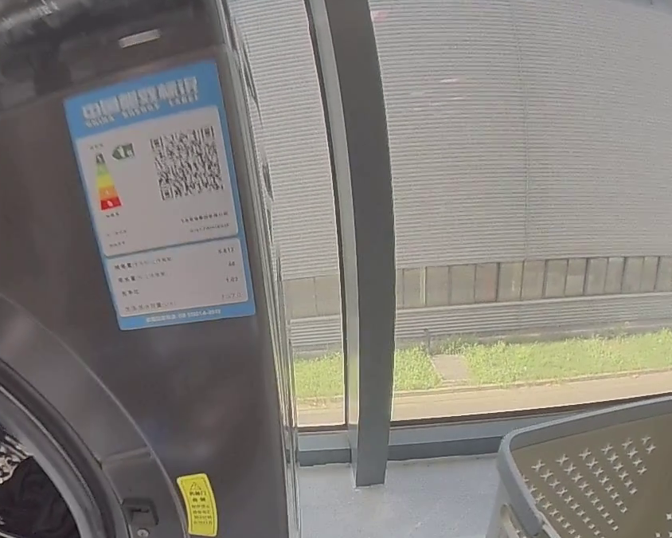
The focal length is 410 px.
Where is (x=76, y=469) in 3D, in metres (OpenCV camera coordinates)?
(-0.160, 0.126, 0.206)

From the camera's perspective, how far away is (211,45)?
0.510 feet

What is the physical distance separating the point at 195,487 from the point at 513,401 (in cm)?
92.4

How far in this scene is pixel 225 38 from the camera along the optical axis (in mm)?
160

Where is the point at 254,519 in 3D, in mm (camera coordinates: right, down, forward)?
(-41, 149, 218)

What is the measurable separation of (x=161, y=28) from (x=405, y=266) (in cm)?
72.2

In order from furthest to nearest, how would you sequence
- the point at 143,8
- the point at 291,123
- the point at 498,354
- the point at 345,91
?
1. the point at 498,354
2. the point at 291,123
3. the point at 345,91
4. the point at 143,8

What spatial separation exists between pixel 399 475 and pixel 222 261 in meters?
0.85

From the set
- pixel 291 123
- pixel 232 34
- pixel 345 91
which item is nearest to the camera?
pixel 232 34

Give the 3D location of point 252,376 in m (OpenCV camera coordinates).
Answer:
(-0.039, 0.051, 0.193)

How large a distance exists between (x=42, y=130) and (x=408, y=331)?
805 mm

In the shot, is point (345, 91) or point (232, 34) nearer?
point (232, 34)

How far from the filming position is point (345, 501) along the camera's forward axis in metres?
0.79

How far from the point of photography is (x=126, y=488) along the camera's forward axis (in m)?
0.21

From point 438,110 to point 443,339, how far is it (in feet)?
1.43

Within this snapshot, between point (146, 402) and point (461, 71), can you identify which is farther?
point (461, 71)

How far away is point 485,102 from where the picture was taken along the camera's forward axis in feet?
2.50

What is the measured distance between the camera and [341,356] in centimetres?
89.3

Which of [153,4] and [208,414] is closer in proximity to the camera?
[153,4]

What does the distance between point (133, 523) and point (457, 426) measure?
85.8 centimetres

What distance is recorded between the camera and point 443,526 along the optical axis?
2.388 ft

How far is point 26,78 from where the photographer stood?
0.462 feet

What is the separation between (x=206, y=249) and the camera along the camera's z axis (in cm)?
17.5
